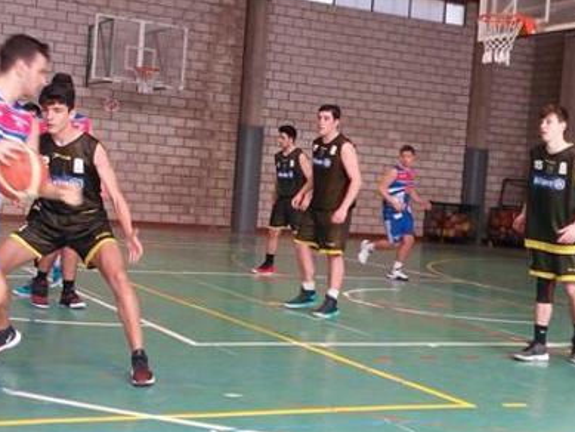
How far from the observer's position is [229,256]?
16435 millimetres

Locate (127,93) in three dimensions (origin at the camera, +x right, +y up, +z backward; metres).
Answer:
(-3.67, 2.80, -23.09)

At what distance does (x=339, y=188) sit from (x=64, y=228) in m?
3.71

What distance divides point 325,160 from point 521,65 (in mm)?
19554

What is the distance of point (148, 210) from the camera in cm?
2359

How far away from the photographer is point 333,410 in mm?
5690

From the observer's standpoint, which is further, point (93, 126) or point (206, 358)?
point (93, 126)

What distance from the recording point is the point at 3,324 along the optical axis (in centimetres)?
663

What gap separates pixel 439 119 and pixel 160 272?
15385 millimetres

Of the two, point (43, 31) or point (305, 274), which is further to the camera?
point (43, 31)

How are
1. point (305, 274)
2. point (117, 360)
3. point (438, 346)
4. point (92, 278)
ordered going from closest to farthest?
point (117, 360), point (438, 346), point (305, 274), point (92, 278)

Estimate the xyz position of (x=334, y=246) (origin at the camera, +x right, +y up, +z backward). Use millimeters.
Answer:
(457, -293, -9677)

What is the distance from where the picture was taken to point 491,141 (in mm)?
27568

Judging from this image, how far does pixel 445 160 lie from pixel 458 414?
21.5 meters

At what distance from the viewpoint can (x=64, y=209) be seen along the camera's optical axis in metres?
6.51

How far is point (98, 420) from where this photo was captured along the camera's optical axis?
5.08 metres

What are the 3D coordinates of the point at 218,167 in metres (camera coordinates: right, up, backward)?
(-1.68, 1.16, -24.34)

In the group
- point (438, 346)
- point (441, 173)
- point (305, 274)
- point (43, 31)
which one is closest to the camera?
point (438, 346)

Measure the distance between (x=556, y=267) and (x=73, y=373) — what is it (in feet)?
12.6

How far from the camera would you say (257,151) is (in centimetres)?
2416

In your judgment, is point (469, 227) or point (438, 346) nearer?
point (438, 346)

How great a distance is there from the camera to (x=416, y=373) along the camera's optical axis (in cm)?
708

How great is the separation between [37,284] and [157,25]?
14669 millimetres
